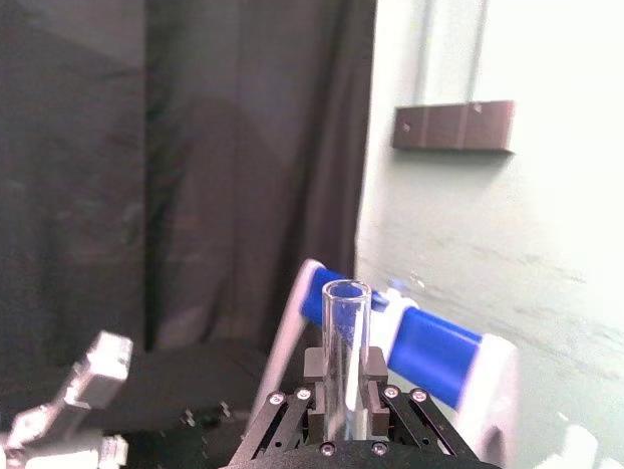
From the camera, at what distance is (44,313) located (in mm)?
668

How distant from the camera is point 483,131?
0.693 meters

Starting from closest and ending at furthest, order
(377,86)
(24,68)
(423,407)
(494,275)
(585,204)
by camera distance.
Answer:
(423,407) < (24,68) < (585,204) < (494,275) < (377,86)

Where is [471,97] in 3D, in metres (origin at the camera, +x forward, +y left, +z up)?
(0.739, -0.299, 0.257)

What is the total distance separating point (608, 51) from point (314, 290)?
0.557 metres

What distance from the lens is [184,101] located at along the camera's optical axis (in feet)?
2.358

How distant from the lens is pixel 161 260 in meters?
0.766

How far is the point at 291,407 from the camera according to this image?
131 mm

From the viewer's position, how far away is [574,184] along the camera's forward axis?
0.625 metres

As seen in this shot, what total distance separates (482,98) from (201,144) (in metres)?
0.533

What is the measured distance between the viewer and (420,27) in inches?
32.18

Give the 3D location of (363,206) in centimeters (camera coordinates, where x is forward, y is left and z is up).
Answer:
(98.2, -12.8, 7.0)

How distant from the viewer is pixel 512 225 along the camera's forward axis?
707 millimetres

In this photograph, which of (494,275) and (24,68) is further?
(494,275)

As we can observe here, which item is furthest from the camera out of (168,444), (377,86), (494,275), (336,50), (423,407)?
(377,86)

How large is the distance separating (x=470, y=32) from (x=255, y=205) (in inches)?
21.14

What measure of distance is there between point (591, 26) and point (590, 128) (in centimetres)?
15.0

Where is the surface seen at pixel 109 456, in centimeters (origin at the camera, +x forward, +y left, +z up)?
(36.0, 18.6, -20.4)

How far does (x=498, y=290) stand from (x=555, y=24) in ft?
1.495

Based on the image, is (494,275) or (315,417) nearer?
(315,417)

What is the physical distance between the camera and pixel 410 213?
2.888 feet

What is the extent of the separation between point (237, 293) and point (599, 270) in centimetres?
67.6
